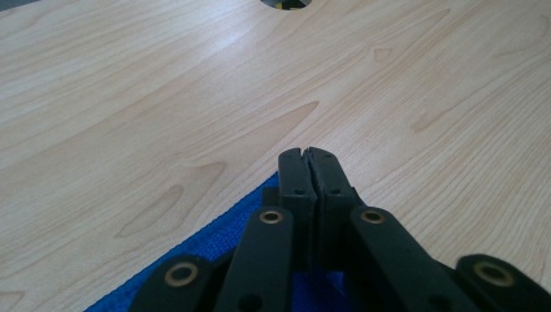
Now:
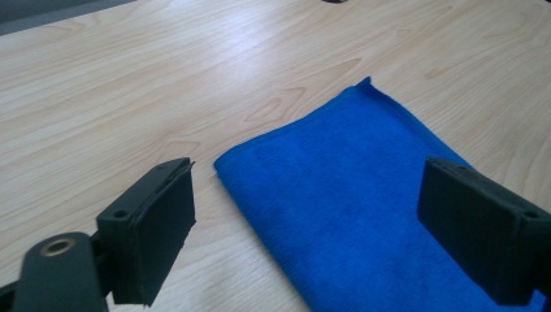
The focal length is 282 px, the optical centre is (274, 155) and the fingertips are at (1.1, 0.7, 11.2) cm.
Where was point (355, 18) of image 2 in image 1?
[316, 34]
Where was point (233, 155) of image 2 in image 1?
out of view
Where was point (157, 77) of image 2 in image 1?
out of view
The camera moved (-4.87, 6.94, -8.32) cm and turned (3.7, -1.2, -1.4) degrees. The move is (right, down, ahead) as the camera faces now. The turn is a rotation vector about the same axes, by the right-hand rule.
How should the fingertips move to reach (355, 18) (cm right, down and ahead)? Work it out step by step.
In image 1: (316, 34)
Lens distortion: small
With the camera's turn undone = (316, 34) rotated by (-3.7, 1.2, 1.4) degrees = (324, 56)
Shift in y = 56 - 18 = 38 px
Pixels from centre = 56 - 155 = -99 px
Depth = (focal length × move down - pixels from centre × move ahead) / shift = (282 × 6.94 - (-99) × (-8.32)) / 38 = (1957.08 - 823.68) / 38 = 1133.4 / 38 = 29.8 cm
Right of the camera = (x - centre x) × depth / focal length = (355 - 274) × 29.8 / 282 = 8.6 cm
Down from the camera = (y - centre y) × depth / focal length = (18 - 155) × 29.8 / 282 = -14.5 cm
From the fingertips = (right, down, depth) - fingertips = (8.6, -14.5, 29.8) - (1.1, 0.7, 11.2) = (7.5, -15.2, 18.6) cm
Would closing now pinch that exact spot? no
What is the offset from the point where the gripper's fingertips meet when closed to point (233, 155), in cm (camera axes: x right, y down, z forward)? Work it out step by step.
In image 1: out of view, so can't triangulate
Estimated depth ≈ 18.1 cm
Right of the camera = (x - centre x) × depth / focal length = (233 - 274) × 18.1 / 282 = -2.6 cm
Down from the camera = (y - centre y) × depth / focal length = (155 - 155) × 18.1 / 282 = 0.0 cm
From the fingertips = (right, down, depth) - fingertips = (-2.6, 0.0, 18.1) - (1.1, 0.7, 11.2) = (-3.7, -0.7, 6.9) cm
Would closing now pinch that exact spot? no
